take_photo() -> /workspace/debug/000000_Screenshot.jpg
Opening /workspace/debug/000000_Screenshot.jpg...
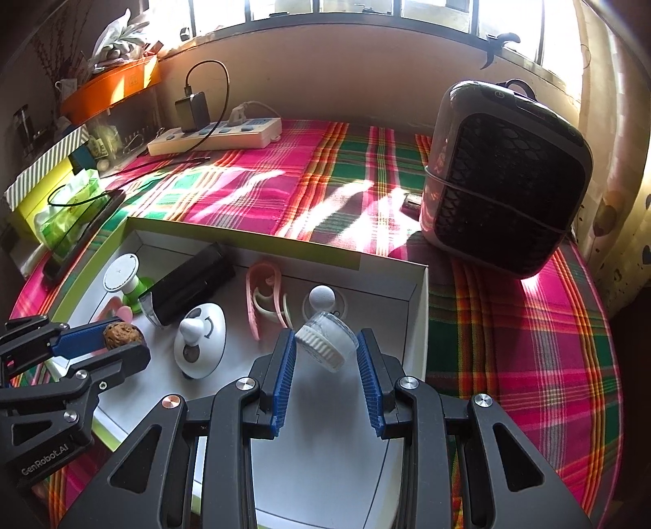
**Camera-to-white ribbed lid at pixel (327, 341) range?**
The estimated depth of the white ribbed lid at pixel (327, 341) from the camera is 105 mm.

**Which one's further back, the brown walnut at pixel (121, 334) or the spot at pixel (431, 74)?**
Of the brown walnut at pixel (121, 334) and the spot at pixel (431, 74), the one with the larger depth is the spot at pixel (431, 74).

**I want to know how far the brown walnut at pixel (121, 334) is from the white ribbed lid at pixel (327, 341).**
The distance of the brown walnut at pixel (121, 334) from the white ribbed lid at pixel (327, 341) is about 118 mm.

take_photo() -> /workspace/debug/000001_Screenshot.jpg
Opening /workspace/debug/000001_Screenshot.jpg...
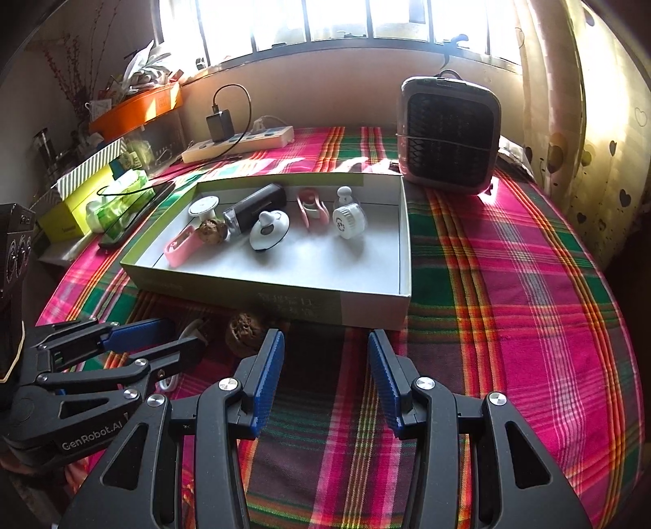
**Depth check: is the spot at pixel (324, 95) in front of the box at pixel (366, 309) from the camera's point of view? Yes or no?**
no

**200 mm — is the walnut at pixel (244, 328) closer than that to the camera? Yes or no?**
yes

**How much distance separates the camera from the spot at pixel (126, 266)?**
Looking through the camera, the spot at pixel (126, 266) is about 171 mm away.

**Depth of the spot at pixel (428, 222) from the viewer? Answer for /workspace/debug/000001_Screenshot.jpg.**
The spot at pixel (428, 222) is at a depth of 222 mm.

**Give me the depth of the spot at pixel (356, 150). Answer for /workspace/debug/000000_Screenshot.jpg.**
The z-distance from the camera to the spot at pixel (356, 150) is 303 mm.

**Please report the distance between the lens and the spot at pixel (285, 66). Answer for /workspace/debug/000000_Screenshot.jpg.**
The distance between the camera and the spot at pixel (285, 66) comes out to 342 mm.

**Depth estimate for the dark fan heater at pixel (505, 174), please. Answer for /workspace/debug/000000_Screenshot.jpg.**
The dark fan heater at pixel (505, 174) appears at a camera distance of 110 mm.

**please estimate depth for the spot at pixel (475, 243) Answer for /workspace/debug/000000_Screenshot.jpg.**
The z-distance from the camera to the spot at pixel (475, 243) is 150 mm.

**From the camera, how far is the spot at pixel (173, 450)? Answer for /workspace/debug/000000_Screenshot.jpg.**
The camera sees the spot at pixel (173, 450) at a depth of 46 mm.

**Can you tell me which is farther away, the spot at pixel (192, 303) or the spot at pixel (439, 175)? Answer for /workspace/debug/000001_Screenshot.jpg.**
Comparing how far the spot at pixel (192, 303) and the spot at pixel (439, 175) are from the camera, the farther is the spot at pixel (439, 175).

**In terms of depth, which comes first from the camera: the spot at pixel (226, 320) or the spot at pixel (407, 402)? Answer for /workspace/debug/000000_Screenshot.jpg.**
Looking at the spot at pixel (226, 320) and the spot at pixel (407, 402), the camera sits closer to the spot at pixel (407, 402).

